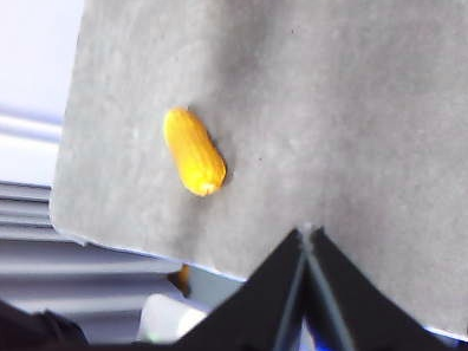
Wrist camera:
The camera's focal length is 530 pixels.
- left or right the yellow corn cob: Left
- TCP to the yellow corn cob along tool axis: 40.2 cm
